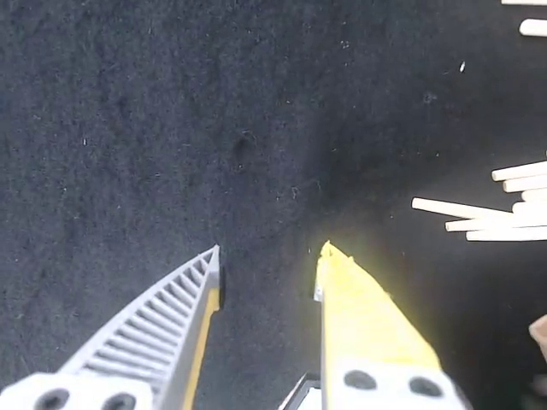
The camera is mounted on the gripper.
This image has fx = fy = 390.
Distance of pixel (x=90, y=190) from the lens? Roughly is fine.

20 centimetres

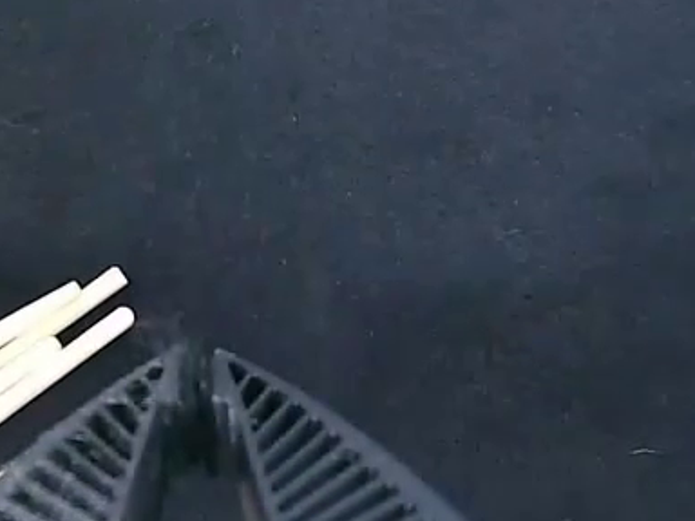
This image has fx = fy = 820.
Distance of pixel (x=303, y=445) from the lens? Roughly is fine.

11 centimetres

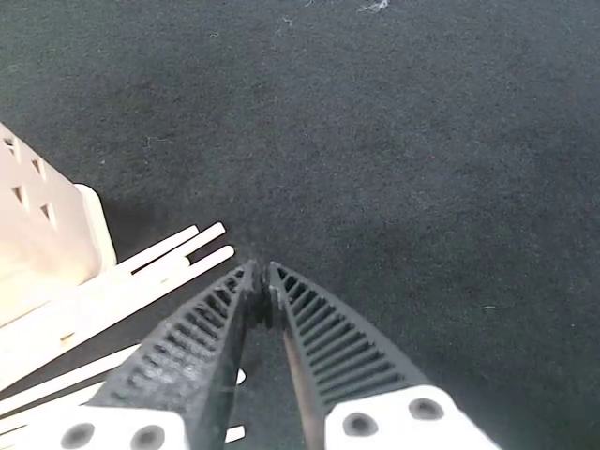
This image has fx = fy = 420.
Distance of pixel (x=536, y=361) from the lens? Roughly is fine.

17 centimetres

